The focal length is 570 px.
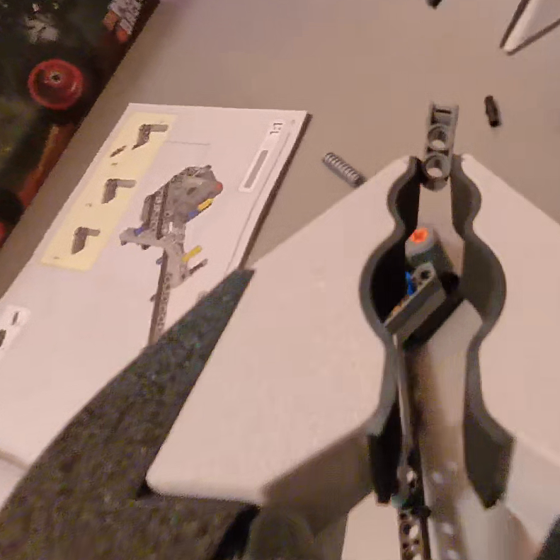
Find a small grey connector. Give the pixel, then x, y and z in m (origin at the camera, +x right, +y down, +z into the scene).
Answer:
(440, 132), at (0.041, -0.038, 0.134)

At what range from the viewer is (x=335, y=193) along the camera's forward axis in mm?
272

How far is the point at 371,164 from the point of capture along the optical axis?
0.882 feet

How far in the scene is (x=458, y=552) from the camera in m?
0.185

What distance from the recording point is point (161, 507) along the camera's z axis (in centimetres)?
7.1

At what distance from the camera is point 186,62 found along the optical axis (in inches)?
14.61
